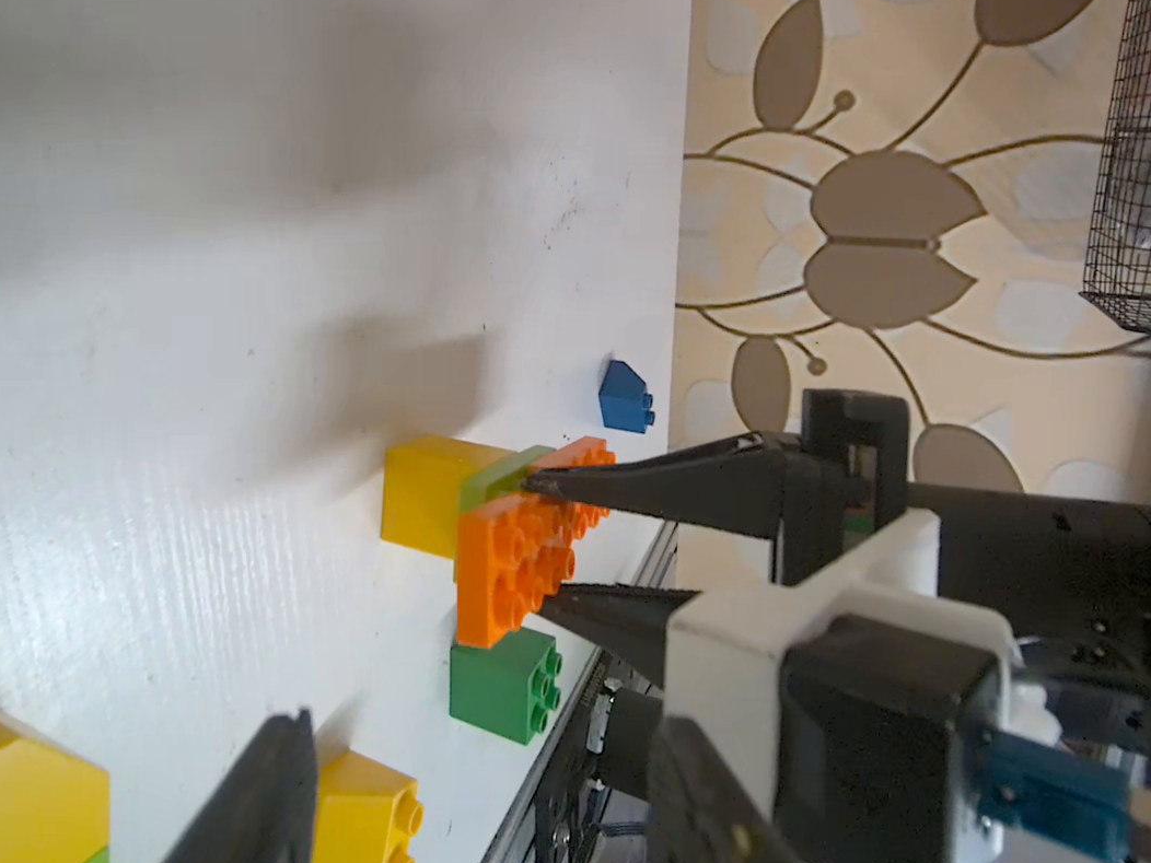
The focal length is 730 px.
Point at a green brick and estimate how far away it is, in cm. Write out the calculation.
Location: (504, 681)
Edge pixels: (450, 684), (557, 687)
Apparent size = sqrt((557 - 450)^2 + (687 - 684)^2) = 107 px
Physical size: about 4.7 cm
Distance = focal length * physical size / apparent size = 730 * 4.7 / 107 = 32.1 cm
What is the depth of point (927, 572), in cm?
16.4
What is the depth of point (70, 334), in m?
0.147
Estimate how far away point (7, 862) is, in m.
0.113
